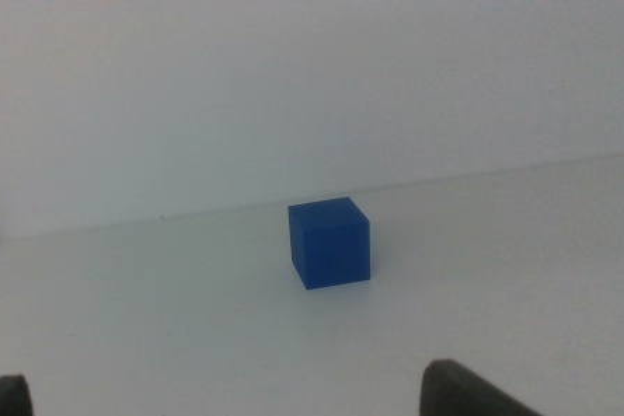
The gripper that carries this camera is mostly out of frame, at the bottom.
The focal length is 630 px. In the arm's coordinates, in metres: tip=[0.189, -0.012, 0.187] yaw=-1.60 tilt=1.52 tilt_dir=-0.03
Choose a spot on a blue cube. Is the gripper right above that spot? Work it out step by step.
Blue cube: at (328, 223)
Going straight down, the gripper lands: below the picture
Gap right in the picture ≈ 0.071 m
Gap up in the picture ≈ 0.341 m
Picture right, in the arm's axes = (cos(yaw), sin(yaw)) = (cos(-1.60), sin(-1.60)) = (-0.029, -1.000)
Picture up, in the arm's axes = (-sin(yaw), cos(yaw)) = (1.000, -0.029)
Move = gap right × picture right + gap up × picture up = 0.071 × (-0.029, -1.000) + 0.341 × (1.000, -0.029) = (0.339, -0.081) m
Target = tip + move = (0.189, -0.012) + (0.339, -0.081) = (0.528, -0.093) m
Distance to move = √(0.339² + (-0.081)²) = 0.349 m
Lined up (within 0.02 m)? 0.349 ≥ 0.02, so no
